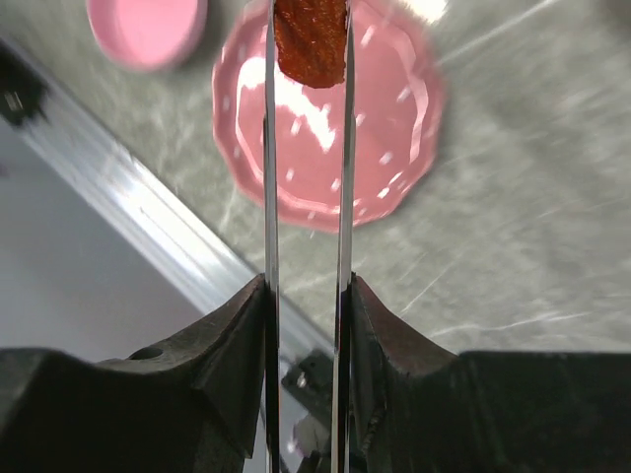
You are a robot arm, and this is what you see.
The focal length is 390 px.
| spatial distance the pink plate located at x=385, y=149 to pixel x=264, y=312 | 232 mm |
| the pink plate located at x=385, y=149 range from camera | 316 mm |
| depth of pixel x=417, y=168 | 302 mm |
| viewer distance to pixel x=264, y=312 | 114 mm |
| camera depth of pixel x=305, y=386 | 426 mm |
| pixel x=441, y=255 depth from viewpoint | 340 mm |
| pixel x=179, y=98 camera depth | 373 mm |
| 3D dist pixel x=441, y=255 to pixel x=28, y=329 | 601 mm |
